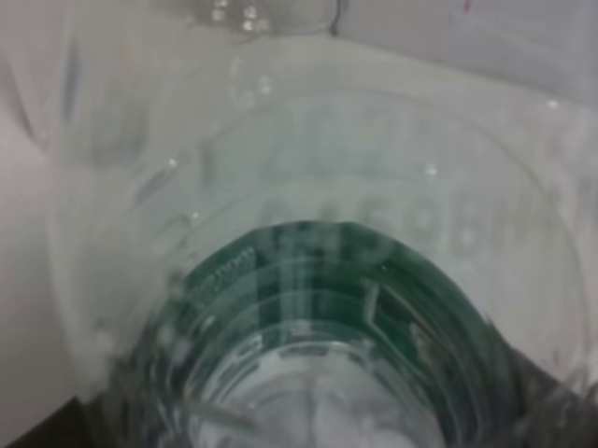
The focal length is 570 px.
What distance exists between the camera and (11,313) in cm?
19.9

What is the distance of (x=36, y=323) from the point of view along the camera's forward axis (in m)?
0.200

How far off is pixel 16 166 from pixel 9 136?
0.018m

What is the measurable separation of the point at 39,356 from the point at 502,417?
15.0 cm

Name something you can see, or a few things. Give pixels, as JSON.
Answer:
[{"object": "bottle", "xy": [327, 308]}]

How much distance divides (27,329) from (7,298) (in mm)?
14

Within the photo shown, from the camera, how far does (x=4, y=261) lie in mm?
210

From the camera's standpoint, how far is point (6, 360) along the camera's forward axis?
0.620ft

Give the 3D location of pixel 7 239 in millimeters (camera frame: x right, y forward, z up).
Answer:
(-111, 216, -6)

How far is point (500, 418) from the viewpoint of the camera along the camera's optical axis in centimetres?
11.5

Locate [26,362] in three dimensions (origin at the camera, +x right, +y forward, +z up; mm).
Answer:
(-91, 190, -46)

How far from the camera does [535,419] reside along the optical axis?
0.102 m

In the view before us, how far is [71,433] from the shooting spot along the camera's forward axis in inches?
3.56

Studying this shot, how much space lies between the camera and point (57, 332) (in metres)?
0.199
